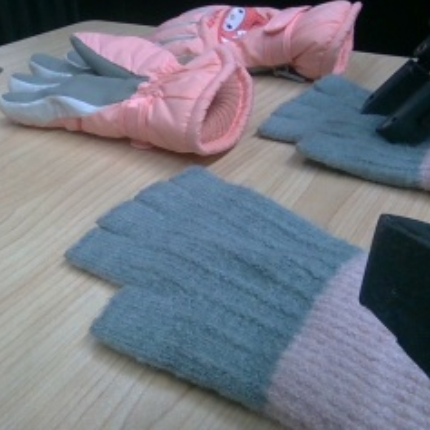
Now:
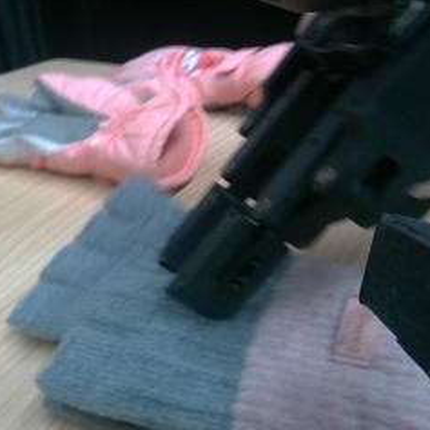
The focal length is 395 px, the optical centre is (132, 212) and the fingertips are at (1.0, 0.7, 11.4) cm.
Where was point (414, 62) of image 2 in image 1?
out of view
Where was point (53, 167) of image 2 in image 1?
[90, 130]
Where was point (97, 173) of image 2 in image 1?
[136, 136]
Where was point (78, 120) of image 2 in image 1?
[116, 81]
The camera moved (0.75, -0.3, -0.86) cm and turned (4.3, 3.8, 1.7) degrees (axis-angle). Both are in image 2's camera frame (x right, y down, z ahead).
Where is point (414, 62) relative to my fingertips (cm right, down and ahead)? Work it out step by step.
Match in image 1: out of view, so can't triangulate
Depth ≈ 9.7 cm
Right of the camera = (x − centre x) × depth / focal length = (414 − 132) × 9.7 / 395 = 6.9 cm
Down from the camera = (y − centre y) × depth / focal length = (62 − 212) × 9.7 / 395 = -3.7 cm
Offset = (right, down, depth) − fingertips = (6.9, -3.7, 9.7) − (1.0, 0.7, 11.4) = (5.9, -4.4, -1.7) cm
Between the fingers? no
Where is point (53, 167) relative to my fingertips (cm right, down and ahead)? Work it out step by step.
Match in image 1: (90, 130)
Lens distortion: small
Without the rotation = (90, 130) rotated by (-4.3, -3.8, -1.7) degrees = (62, 162)
Disparity in x = 62 − 53 = 9 px, too small to triangulate
Depth ≈ 29.0 cm
Right of the camera = (x − centre x) × depth / focal length = (53 − 132) × 29.0 / 395 = -5.8 cm
Down from the camera = (y − centre y) × depth / focal length = (167 − 212) × 29.0 / 395 = -3.3 cm
Offset = (right, down, depth) − fingertips = (-5.8, -3.3, 29.0) − (1.0, 0.7, 11.4) = (-6.8, -4.0, 17.6) cm
Between the fingers? no
